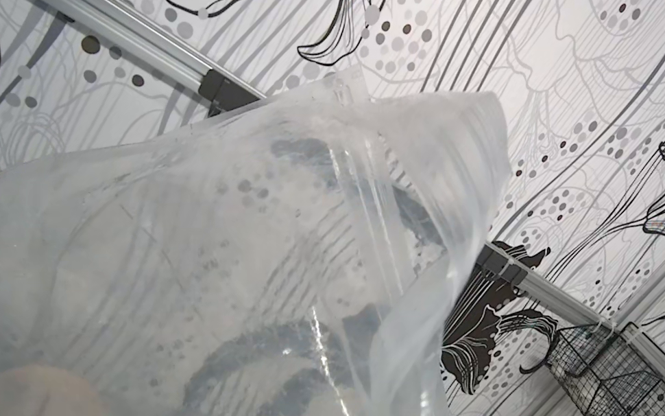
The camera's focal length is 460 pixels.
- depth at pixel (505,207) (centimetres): 67.8
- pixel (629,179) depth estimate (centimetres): 71.0
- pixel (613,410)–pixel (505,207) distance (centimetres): 38.1
